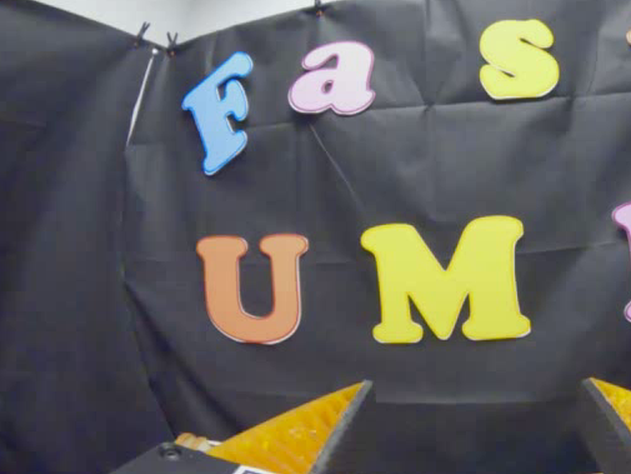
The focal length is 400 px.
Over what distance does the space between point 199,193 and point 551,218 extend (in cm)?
82.5

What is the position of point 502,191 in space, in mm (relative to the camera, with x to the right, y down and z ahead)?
(364, -101, 723)

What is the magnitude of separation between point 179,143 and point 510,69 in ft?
2.837

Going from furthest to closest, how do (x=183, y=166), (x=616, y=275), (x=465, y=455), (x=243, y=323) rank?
1. (x=183, y=166)
2. (x=243, y=323)
3. (x=465, y=455)
4. (x=616, y=275)

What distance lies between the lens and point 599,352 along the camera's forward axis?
2.066 feet

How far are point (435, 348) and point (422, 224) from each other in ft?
0.953

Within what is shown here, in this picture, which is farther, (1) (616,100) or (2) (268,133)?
(2) (268,133)

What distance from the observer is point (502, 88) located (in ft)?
2.382

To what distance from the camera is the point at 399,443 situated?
796mm

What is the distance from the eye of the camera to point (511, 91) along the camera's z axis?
0.719 m

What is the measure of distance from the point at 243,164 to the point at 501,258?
0.631 m

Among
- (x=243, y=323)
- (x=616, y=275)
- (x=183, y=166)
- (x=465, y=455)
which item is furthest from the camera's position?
(x=183, y=166)

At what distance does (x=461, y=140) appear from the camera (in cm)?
75.2

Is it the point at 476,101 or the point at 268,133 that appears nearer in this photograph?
the point at 476,101

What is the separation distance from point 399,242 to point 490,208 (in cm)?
19.9

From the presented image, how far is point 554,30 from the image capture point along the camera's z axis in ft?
2.250

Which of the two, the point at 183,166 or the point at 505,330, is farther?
the point at 183,166

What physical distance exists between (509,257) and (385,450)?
592 mm

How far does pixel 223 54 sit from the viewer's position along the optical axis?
1014 mm

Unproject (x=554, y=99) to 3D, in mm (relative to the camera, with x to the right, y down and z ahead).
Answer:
(474, -334, 680)

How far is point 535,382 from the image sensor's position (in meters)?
0.681

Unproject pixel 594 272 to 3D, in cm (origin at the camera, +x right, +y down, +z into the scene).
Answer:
(52.8, 8.9, 64.1)

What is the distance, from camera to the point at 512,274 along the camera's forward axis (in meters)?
0.708
